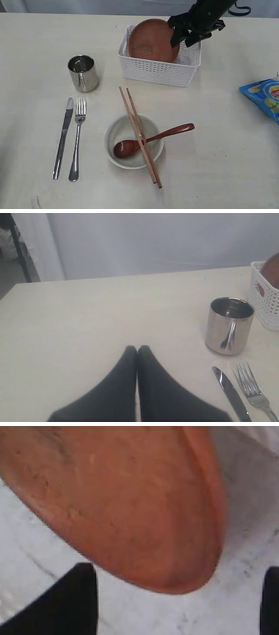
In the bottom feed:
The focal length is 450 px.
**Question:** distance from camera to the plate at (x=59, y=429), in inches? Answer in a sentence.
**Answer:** The camera sees the plate at (x=59, y=429) at a depth of 6.0 in.

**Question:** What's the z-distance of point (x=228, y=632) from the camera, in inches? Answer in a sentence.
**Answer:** The distance from the camera to point (x=228, y=632) is 8.0 in.

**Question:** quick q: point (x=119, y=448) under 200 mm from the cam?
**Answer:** yep

